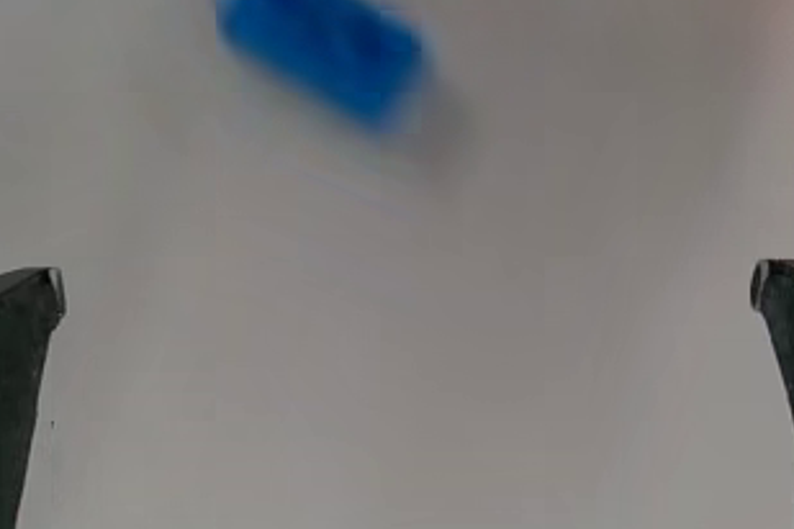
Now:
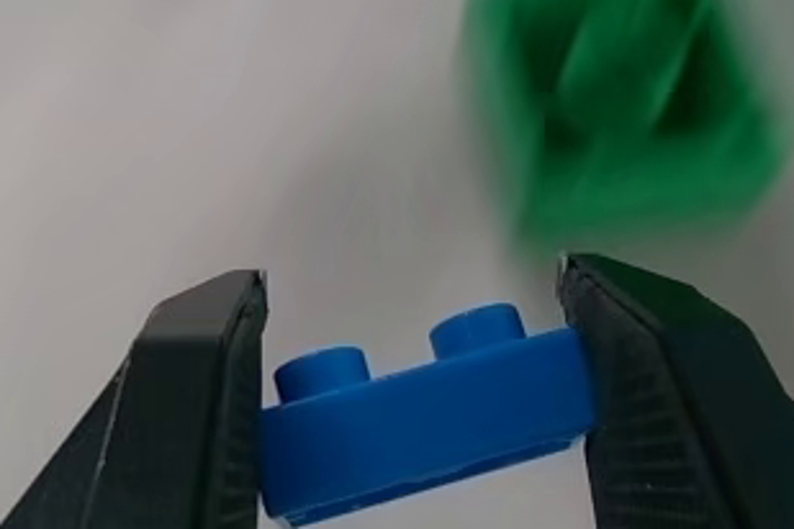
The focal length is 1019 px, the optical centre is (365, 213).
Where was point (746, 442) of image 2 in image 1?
on the gripper
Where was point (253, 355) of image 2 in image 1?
on the gripper
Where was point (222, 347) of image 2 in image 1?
on the gripper
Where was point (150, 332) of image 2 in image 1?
on the gripper
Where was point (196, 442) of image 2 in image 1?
on the gripper
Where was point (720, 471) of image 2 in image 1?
on the gripper
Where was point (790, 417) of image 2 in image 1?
on the gripper
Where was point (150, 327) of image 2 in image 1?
on the gripper
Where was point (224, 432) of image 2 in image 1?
on the gripper
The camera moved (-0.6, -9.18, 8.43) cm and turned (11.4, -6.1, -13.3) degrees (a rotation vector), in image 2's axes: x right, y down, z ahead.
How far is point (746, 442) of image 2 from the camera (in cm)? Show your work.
Match in image 1: it moves with the camera, so can't triangulate
Depth by eye: about 6.6 cm
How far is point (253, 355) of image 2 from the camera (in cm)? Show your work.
Match in image 1: it moves with the camera, so can't triangulate
Depth by eye: about 8.6 cm
